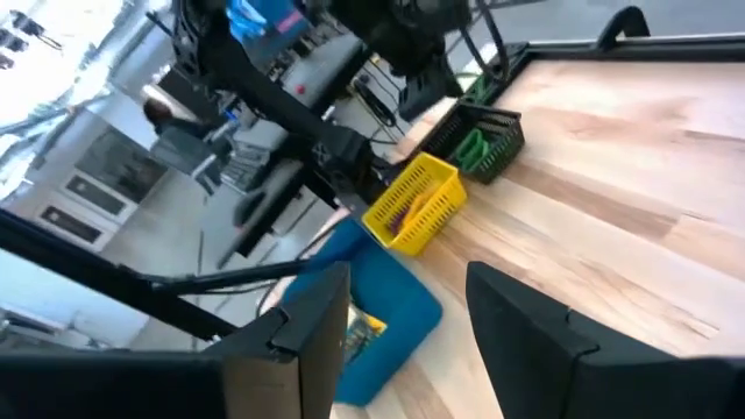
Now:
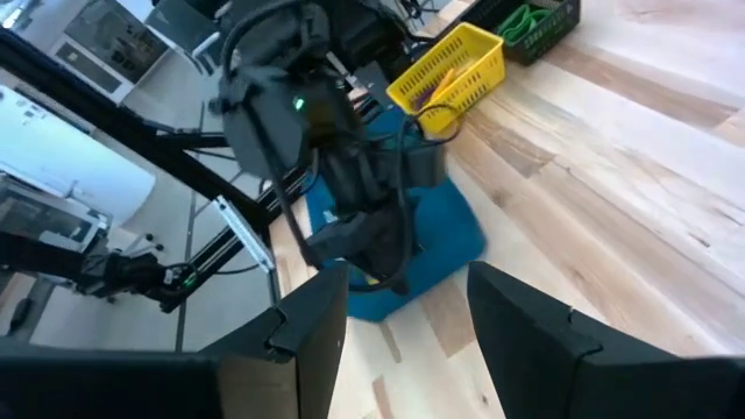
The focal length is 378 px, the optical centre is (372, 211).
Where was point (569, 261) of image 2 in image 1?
hidden
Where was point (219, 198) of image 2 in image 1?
[214, 337]
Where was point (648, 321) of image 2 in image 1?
out of view
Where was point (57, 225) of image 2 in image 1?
hidden
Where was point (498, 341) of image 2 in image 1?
on the gripper
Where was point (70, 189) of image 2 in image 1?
[72, 319]
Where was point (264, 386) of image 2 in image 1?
on the gripper
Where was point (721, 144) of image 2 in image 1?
[670, 255]
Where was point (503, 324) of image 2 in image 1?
on the gripper
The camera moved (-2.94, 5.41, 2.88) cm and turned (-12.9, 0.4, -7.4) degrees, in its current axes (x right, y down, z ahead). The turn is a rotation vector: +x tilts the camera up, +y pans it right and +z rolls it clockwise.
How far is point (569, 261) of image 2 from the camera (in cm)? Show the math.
In image 1: hidden, so can't triangulate
Estimated depth ≈ 34.5 cm
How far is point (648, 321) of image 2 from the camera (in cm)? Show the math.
In image 1: out of view, so can't triangulate
Estimated depth ≈ 28.6 cm
